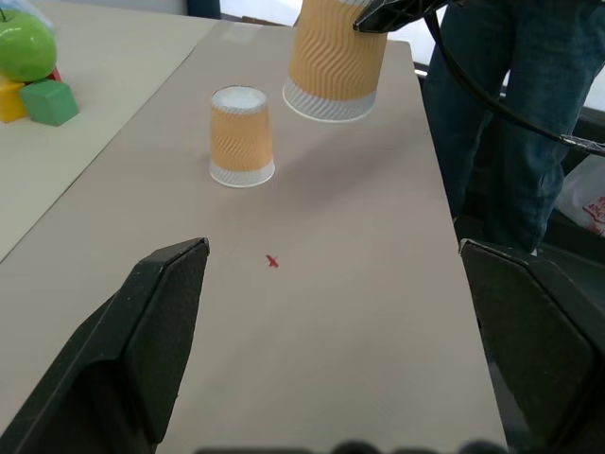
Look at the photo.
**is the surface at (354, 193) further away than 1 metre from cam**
No

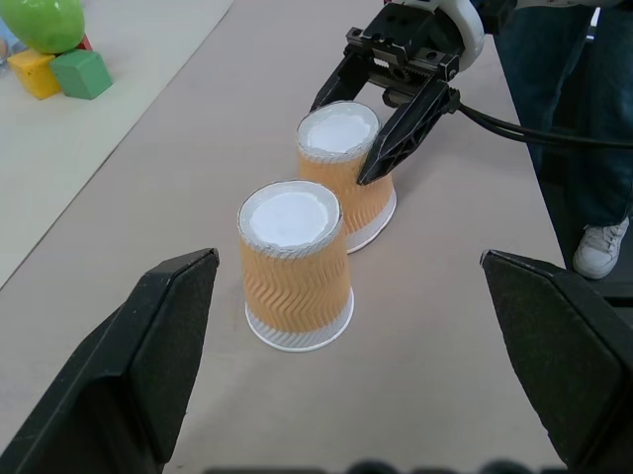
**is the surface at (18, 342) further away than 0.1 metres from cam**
Yes

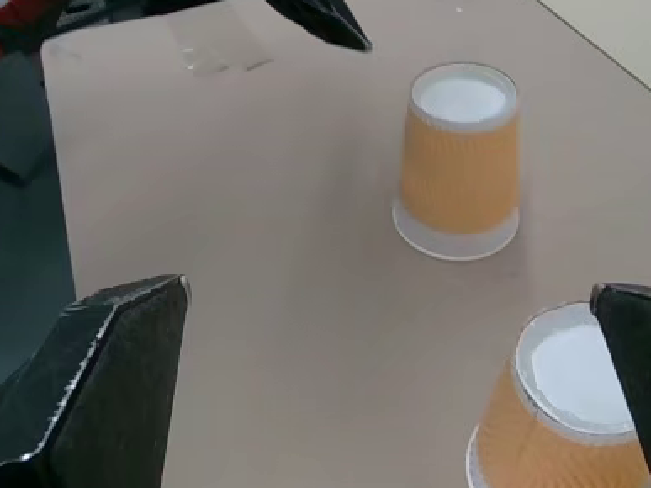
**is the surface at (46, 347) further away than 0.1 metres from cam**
No

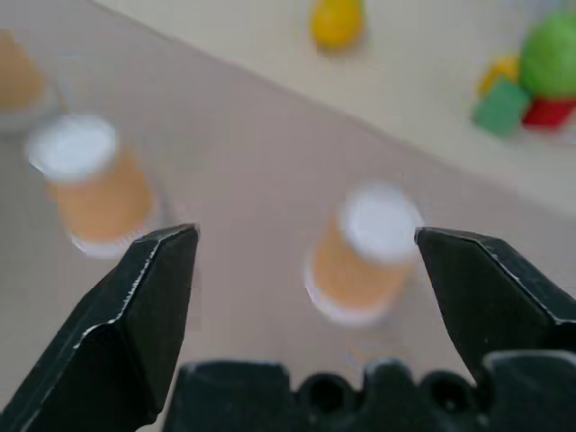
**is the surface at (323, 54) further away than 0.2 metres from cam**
Yes

